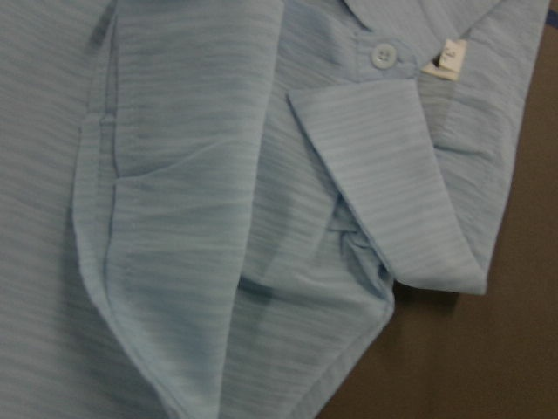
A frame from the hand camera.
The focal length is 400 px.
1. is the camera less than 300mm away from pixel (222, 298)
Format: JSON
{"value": true}
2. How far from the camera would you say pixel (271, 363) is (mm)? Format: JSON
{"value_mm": 161}
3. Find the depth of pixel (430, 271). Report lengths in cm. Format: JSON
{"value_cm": 17.4}
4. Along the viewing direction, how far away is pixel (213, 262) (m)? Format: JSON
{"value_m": 0.142}
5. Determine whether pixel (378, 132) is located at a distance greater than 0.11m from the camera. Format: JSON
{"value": true}
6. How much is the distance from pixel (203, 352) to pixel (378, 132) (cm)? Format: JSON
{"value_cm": 12.1}
